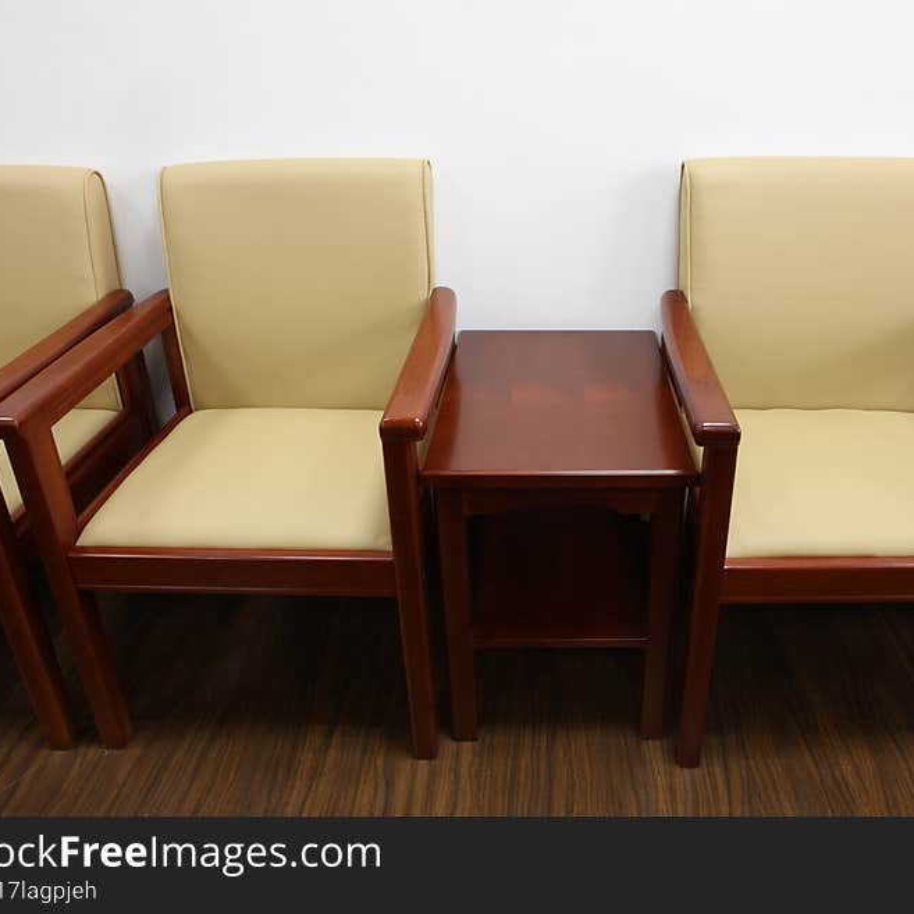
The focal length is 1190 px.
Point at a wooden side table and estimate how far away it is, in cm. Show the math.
Pixel: (559, 501)
Edges: (473, 738), (559, 331)
Size in the image = sqrt((559 - 473)^2 + (738 - 331)^2) = 416 px
Real size ≈ 70.9 cm
Distance = focal length * real size / size in the image = 1190 * 70.9 / 416 = 202.8 cm
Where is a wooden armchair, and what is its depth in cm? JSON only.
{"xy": [859, 413], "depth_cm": 221.0}
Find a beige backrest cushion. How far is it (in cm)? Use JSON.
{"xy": [821, 276], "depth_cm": 217.5}
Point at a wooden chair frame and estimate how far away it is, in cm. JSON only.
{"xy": [904, 573], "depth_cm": 185.2}
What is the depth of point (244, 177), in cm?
213.7
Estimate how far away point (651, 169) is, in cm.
223.5
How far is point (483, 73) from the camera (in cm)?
215.6
